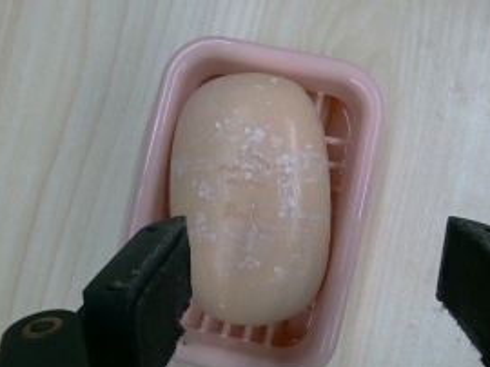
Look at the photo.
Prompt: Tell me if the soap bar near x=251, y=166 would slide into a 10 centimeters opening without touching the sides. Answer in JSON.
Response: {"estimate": true}

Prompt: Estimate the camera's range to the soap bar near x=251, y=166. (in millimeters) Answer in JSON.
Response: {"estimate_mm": 132}

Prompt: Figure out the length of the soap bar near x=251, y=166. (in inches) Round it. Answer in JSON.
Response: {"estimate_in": 3}

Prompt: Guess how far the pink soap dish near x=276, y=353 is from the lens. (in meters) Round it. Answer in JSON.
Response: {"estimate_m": 0.15}

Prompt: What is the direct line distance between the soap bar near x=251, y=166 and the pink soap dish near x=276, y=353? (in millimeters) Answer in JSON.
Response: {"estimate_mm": 72}

